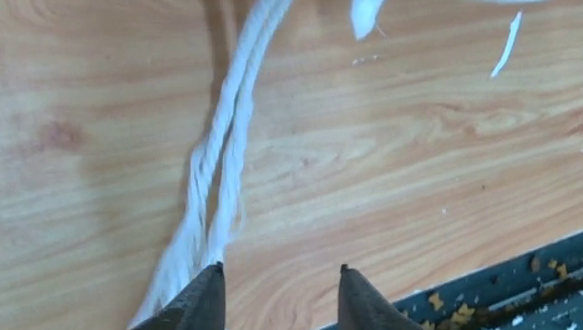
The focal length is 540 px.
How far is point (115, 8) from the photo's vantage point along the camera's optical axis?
205mm

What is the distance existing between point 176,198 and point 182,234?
0.016m

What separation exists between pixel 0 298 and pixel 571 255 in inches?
11.71

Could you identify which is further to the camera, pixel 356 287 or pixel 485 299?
pixel 485 299

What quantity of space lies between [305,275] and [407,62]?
10.8 cm

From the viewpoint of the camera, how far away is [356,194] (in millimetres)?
249

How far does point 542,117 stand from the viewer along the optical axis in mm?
281

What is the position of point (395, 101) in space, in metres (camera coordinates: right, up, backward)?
(0.048, 0.029, -0.251)

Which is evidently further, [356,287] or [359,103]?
[359,103]

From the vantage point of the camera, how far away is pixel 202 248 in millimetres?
227

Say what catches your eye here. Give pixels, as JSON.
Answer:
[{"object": "loose tie cord", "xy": [228, 160]}]

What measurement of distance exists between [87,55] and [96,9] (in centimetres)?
1.7

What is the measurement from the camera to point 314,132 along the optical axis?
23.8 centimetres

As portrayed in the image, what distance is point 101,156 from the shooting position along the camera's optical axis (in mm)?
209

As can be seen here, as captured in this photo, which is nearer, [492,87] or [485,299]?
[492,87]

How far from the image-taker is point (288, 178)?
0.237 metres

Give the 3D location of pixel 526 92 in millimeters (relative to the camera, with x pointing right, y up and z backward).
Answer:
(118, 36, -276)

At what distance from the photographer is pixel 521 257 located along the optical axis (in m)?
0.298
